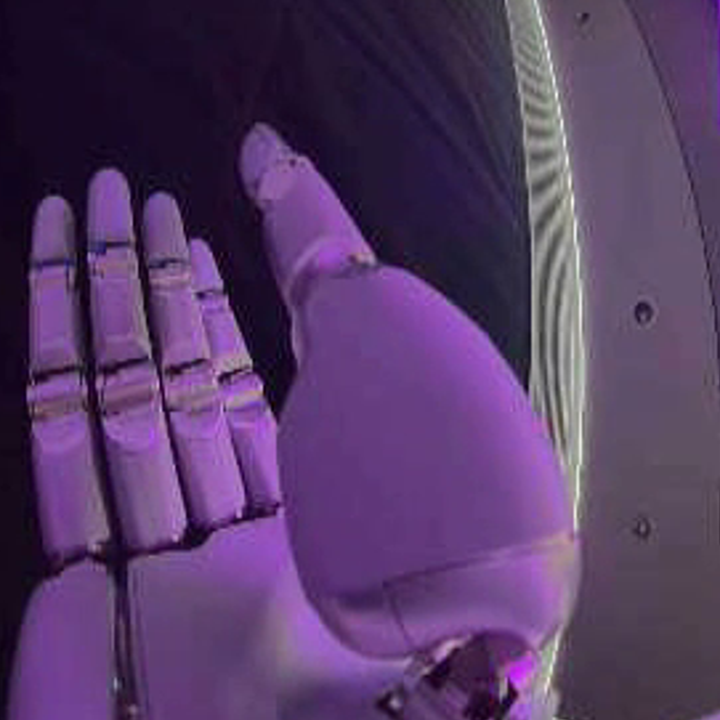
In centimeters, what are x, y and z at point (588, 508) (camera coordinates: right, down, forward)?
(102.0, 54.5, 140.8)

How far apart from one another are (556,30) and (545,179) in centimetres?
85.5

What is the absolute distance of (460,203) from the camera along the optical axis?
1.207 meters

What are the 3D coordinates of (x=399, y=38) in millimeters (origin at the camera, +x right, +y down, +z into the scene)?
(161, -853, 1005)

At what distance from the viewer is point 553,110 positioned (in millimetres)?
1646

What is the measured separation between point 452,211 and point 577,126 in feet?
3.613

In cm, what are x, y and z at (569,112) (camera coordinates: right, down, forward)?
(118.9, -102.5, 160.4)

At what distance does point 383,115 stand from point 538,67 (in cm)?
148.5

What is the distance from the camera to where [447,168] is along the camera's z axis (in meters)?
1.158

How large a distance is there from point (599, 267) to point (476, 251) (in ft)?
2.424

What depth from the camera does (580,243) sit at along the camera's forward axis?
156.7cm

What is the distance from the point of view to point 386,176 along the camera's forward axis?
3.073 ft

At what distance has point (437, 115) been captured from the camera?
113.0 cm

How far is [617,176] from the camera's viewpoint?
4.612 ft

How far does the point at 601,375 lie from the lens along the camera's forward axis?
144.4 cm

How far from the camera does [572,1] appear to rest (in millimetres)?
1522

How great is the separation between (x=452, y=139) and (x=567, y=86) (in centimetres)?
108.7

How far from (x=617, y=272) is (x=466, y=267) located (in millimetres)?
848

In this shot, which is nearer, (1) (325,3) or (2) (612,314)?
(1) (325,3)

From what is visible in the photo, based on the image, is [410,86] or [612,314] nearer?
[410,86]
